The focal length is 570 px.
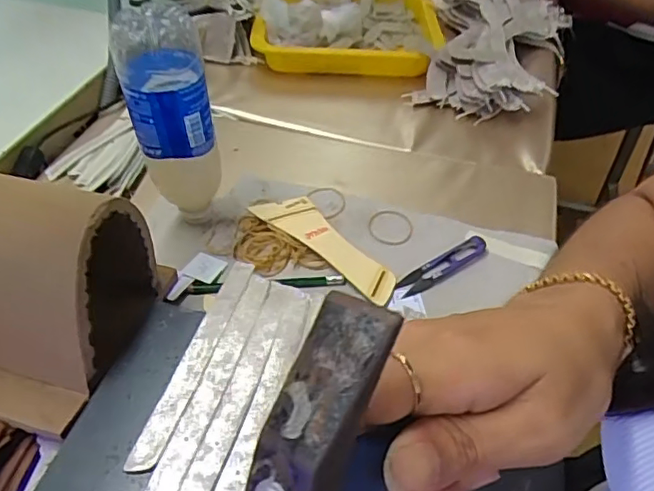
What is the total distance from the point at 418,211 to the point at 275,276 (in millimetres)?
163

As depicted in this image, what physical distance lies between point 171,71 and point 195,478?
31.0 cm

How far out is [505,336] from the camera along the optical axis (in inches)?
7.54

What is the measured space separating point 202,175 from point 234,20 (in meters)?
0.33

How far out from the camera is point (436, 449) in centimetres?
17.1

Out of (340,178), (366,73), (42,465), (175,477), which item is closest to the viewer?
(175,477)

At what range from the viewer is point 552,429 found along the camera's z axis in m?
0.18

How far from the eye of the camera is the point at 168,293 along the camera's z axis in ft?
1.60

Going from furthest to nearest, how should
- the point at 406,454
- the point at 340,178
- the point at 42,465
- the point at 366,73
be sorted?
the point at 366,73 → the point at 340,178 → the point at 42,465 → the point at 406,454

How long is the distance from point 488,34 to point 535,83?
9.1 cm

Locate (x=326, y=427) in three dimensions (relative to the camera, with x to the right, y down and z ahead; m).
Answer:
(0.000, 0.043, 0.134)

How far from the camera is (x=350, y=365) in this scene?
13.7cm

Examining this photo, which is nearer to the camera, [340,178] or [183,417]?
[183,417]

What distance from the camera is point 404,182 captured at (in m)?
0.60

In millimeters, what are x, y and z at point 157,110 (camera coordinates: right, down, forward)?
(-128, -102, 432)

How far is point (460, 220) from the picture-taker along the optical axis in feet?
1.85

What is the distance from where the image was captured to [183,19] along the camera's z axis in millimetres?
412

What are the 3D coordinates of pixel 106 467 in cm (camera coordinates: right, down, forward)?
(-13.3, 13.4, 34.4)

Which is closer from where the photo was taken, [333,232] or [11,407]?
[11,407]

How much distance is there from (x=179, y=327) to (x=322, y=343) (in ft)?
0.96

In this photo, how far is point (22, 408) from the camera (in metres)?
0.39

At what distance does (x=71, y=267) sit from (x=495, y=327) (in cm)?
26.7

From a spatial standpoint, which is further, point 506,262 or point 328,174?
point 328,174
